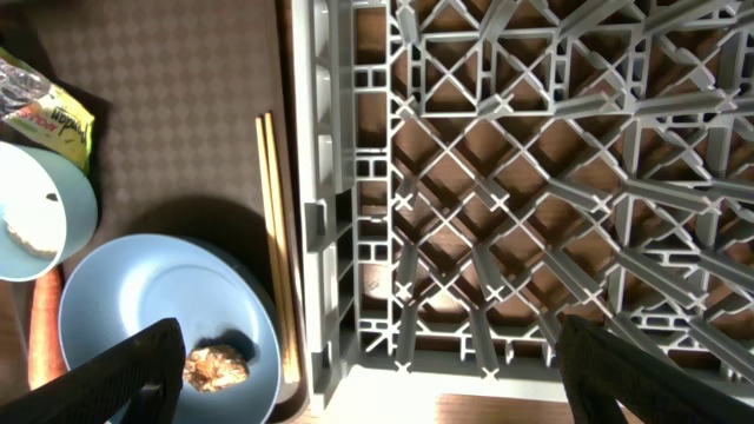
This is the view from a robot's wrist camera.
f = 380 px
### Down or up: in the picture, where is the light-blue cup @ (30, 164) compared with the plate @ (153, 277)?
Up.

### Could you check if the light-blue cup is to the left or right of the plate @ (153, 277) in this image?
Left.

